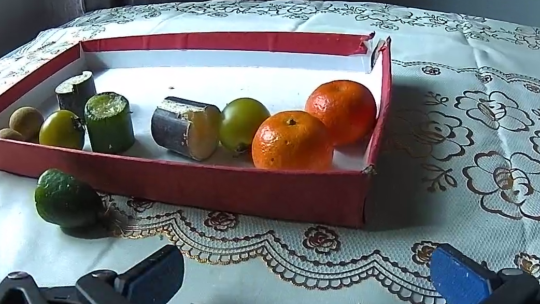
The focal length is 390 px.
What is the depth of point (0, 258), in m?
0.163
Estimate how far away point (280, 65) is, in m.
0.340
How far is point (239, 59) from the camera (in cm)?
34.4
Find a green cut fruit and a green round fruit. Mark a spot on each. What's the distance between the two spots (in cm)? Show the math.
Green cut fruit: at (68, 202), depth ~ 17.5 cm
Green round fruit: at (243, 115), depth ~ 22.7 cm
Difference in the image plane ~ 10.0 cm
Depth difference = 22.7 - 17.5 = 5.2 cm
Distance = sqrt(difference in the image plane**2 + depth difference**2) = sqrt(10.0**2 + 5.2**2) = 11.3 cm
